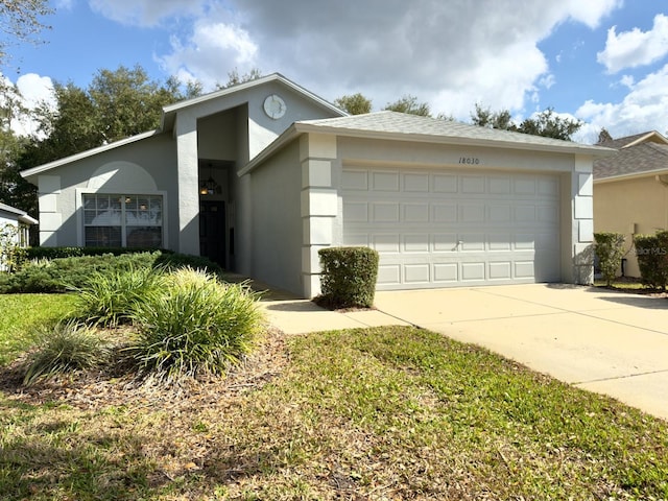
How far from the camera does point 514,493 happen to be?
2211 mm

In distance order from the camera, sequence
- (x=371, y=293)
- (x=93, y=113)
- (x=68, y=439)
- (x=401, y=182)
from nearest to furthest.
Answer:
(x=68, y=439) < (x=371, y=293) < (x=401, y=182) < (x=93, y=113)

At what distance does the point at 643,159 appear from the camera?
14.0 meters

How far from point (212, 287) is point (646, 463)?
4083 millimetres

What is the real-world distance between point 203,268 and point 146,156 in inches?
213

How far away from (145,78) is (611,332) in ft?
88.8

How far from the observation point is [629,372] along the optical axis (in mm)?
4023

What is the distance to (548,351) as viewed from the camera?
4.74 meters

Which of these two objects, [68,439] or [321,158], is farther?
[321,158]

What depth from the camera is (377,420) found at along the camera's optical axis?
9.95ft

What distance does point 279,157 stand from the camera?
33.3ft

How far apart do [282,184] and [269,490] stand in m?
8.24

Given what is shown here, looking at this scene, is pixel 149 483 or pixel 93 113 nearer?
pixel 149 483

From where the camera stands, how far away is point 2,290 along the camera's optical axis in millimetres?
8891

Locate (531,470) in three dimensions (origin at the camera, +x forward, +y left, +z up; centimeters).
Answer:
(240, -110, -123)

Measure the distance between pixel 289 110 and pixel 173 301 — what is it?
10.2 metres

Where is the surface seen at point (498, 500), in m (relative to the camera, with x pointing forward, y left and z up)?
(2.17, -0.83, -1.26)

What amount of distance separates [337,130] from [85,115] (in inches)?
768

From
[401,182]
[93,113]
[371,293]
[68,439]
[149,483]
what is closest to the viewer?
[149,483]

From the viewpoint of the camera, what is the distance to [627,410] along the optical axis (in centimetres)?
313

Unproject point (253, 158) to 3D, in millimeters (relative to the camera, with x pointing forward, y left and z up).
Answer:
(12312, 2314, 2642)

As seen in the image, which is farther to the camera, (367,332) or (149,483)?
(367,332)

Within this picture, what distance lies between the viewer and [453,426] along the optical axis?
2936 mm
